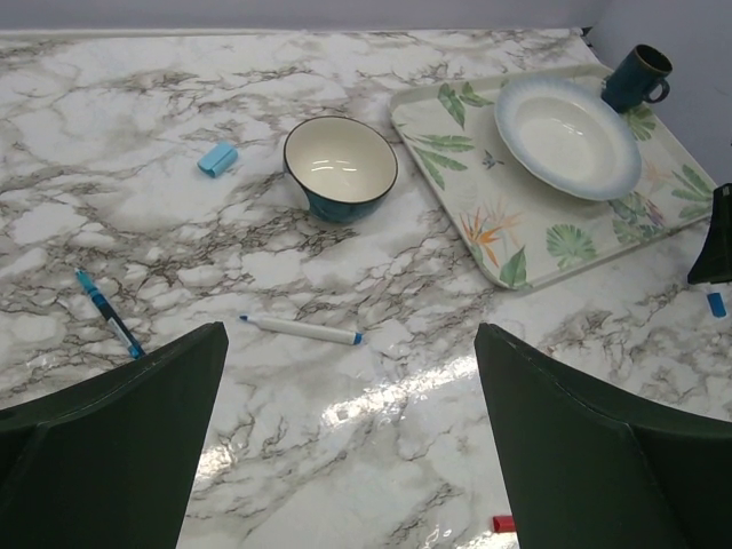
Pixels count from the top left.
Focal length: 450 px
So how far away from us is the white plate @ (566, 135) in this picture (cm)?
It's 61.5 centimetres away.

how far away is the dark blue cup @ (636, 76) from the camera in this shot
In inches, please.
25.4 inches.

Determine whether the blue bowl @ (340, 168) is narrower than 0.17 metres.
yes

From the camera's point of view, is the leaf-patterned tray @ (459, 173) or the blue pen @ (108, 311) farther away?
The leaf-patterned tray is more distant.

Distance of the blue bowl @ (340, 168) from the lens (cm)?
Close to 48.4 centimetres.

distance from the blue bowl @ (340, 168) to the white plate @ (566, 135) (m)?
Looks like 0.341 metres.

